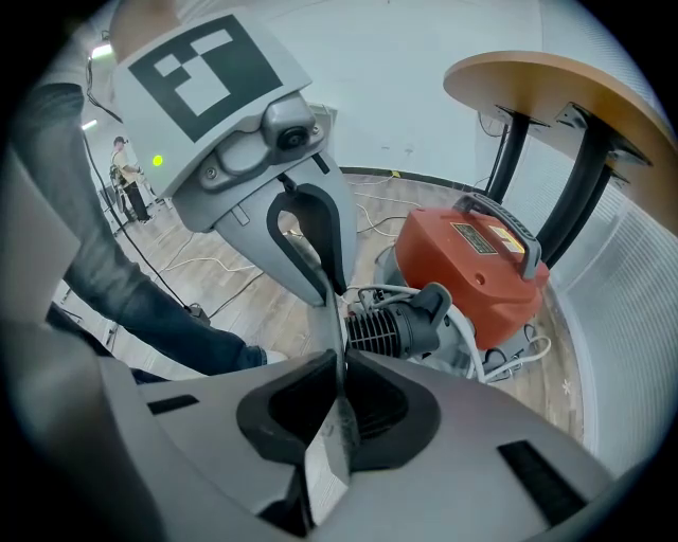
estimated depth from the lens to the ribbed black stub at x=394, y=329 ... 137 mm
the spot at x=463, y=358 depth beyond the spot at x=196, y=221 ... 76 mm
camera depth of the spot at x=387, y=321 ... 144 mm
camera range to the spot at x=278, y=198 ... 90 mm
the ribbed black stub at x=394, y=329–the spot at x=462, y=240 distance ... 123 mm
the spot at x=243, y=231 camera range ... 84 mm
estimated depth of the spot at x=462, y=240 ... 151 mm
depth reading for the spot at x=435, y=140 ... 1209 mm
